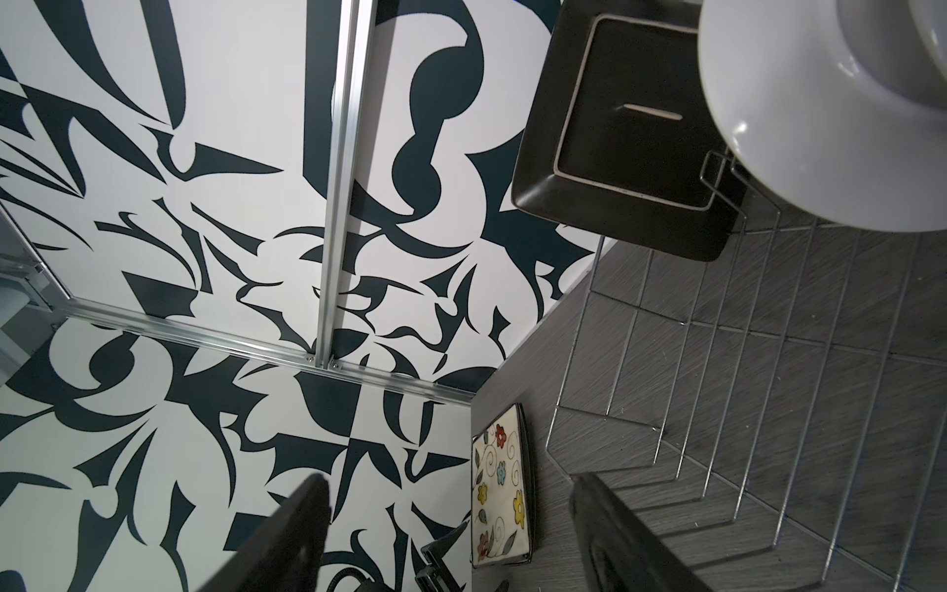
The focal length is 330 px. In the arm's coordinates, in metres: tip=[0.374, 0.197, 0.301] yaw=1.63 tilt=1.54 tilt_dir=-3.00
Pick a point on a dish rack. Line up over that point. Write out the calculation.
Dish rack: at (768, 359)
Spot straight below the gripper: right of the image
Error right in the image: about 0.002 m
Error up in the image: about 0.151 m
Image right, in the arm's axes = (cos(yaw), sin(yaw)) = (cos(1.63), sin(1.63)) = (-0.059, 0.998)
Image up, in the arm's axes = (-sin(yaw), cos(yaw)) = (-0.998, -0.059)
Move = error right * image right + error up * image up = 0.002 * (-0.059, 0.998) + 0.151 * (-0.998, -0.059) = (-0.151, -0.007) m
Target = tip + move = (0.374, 0.197) + (-0.151, -0.007) = (0.223, 0.190) m
Length of the move = sqrt((-0.151)^2 + (-0.007)^2) = 0.151 m
Lined up before the move (within 0.02 m)? 0.151 >= 0.02, so no
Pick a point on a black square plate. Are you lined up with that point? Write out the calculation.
Black square plate: at (630, 129)
Spot straight below the gripper: right of the image
Error right in the image: about 0.109 m, ignoring height (the point only appears left of the landing spot because of the viewpoint)
Error up in the image: about 0.271 m
Image right, in the arm's axes = (cos(yaw), sin(yaw)) = (cos(1.63), sin(1.63)) = (-0.059, 0.998)
Image up, in the arm's axes = (-sin(yaw), cos(yaw)) = (-0.998, -0.059)
Move = error right * image right + error up * image up = 0.109 * (-0.059, 0.998) + 0.271 * (-0.998, -0.059) = (-0.277, 0.093) m
Target = tip + move = (0.374, 0.197) + (-0.277, 0.093) = (0.097, 0.290) m
Length of the move = sqrt((-0.277)^2 + 0.093^2) = 0.292 m
Lined up (within 0.02 m)? 0.292 >= 0.02, so no
